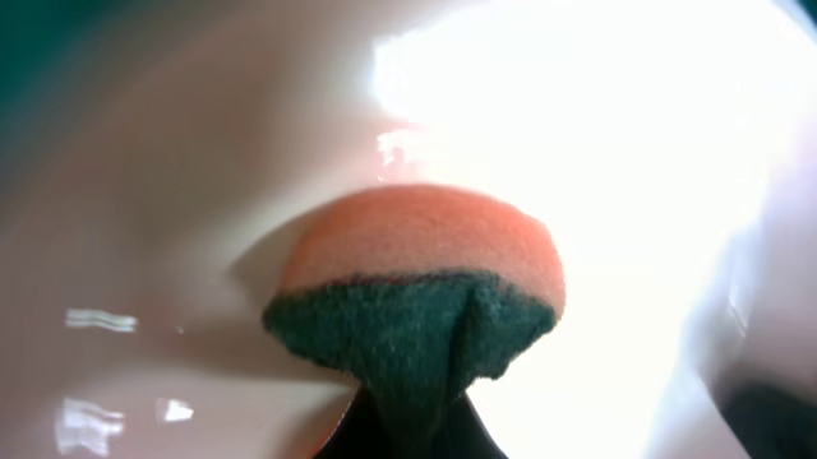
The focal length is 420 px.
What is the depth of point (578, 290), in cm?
10.1
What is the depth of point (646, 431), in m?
0.122
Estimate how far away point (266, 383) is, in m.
0.094
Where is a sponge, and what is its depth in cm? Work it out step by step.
Position in the image: (441, 269)
Opposite edges: (331, 206), (503, 373)
Span in the image = √((503 − 331)² + (373 − 206)²) = 240 px
True span ≈ 5.4 cm
Distance = focal length × true span / span in the image = 420 × 5.4 / 240 = 9.4 cm
